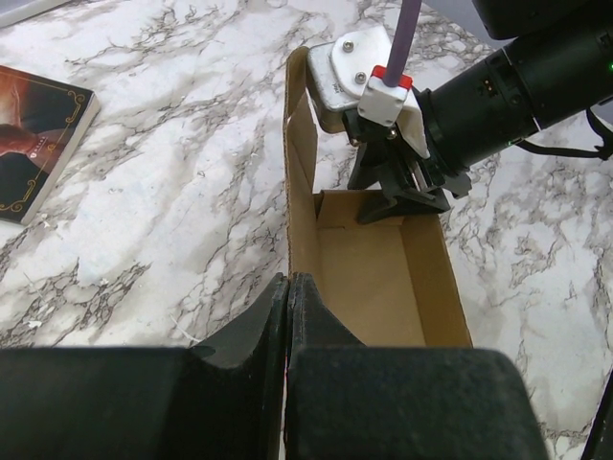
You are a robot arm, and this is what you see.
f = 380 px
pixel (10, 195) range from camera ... 12.5 inches.
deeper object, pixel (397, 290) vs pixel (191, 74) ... Pixel (191, 74).
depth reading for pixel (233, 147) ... 15.3 inches.
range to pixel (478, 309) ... 13.9 inches.
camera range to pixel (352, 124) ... 7.5 inches.
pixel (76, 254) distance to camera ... 12.3 inches.
